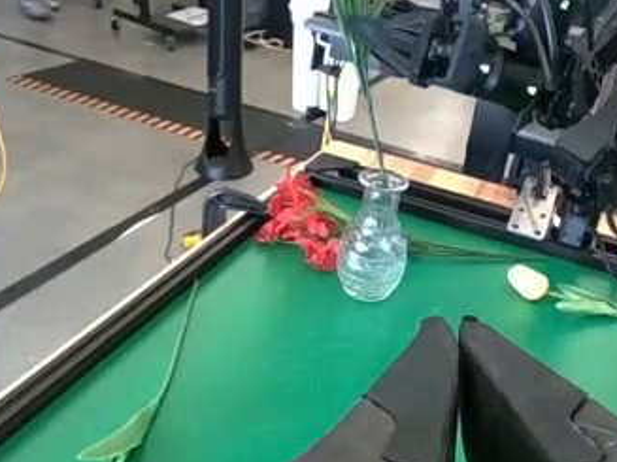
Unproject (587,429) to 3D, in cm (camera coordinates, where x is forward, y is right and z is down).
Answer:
(6.2, 3.0, 2.1)

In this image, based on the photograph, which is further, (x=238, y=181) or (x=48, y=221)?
(x=238, y=181)

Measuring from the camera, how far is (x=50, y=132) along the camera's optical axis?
122.85 inches

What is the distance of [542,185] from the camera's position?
847 millimetres

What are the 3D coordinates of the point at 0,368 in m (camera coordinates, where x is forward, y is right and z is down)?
(1.765, -0.810, 0.370)

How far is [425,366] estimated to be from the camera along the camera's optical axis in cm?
8.3

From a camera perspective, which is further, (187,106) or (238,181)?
(187,106)

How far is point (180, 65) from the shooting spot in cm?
416.5

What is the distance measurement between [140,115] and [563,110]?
303.3 centimetres

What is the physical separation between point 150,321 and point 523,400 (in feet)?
1.859

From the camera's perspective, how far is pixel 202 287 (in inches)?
25.96

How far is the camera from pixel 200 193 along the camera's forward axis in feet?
8.866

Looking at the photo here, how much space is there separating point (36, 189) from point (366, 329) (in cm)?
233.5

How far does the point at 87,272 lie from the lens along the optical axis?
216.9cm

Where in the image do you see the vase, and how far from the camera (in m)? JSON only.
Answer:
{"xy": [372, 247], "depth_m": 0.625}

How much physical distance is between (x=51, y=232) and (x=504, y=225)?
196.7 cm

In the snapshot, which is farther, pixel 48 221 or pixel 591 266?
pixel 48 221

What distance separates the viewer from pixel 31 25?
180.79 inches
